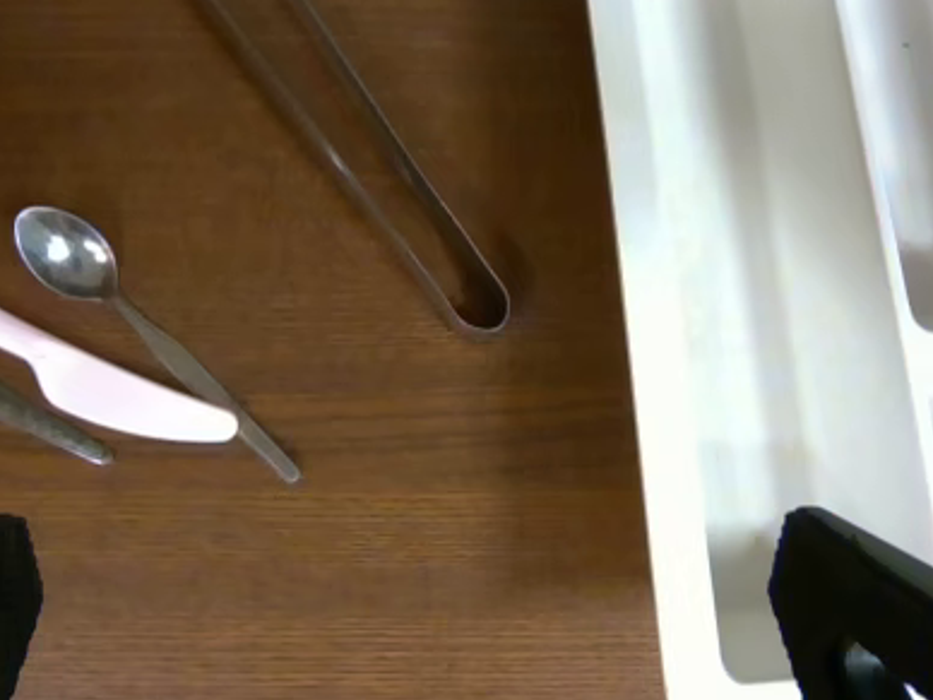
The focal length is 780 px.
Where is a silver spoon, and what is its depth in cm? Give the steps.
Location: (63, 248)
Opposite edges: (22, 210), (294, 482)
Size in pixels = sqrt((294 - 22)^2 + (482 - 210)^2) = 385 px
Actual size ≈ 14.0 cm
Depth = focal length * actual size / size in pixels = 780 * 14.0 / 385 = 28.4 cm
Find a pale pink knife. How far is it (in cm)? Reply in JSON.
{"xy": [90, 388], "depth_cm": 28.7}
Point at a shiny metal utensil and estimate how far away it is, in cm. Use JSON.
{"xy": [474, 316], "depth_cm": 30.0}
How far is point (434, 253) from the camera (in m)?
0.305
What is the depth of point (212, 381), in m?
0.291
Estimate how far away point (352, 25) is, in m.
0.326
